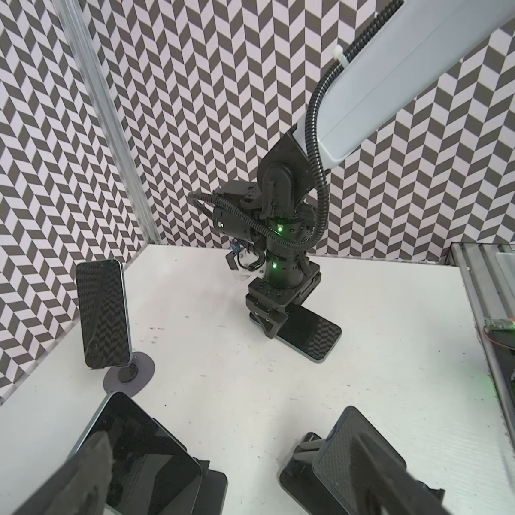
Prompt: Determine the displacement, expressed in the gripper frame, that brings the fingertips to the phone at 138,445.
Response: It's 76 millimetres to the left, 158 millimetres down and 112 millimetres forward.

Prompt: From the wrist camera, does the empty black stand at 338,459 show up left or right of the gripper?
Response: Should be right.

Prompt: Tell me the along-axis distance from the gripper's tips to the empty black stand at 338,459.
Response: Looks like 92 millimetres.

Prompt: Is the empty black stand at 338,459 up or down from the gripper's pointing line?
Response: The gripper should go down.

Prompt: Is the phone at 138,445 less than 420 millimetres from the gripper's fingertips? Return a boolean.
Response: True

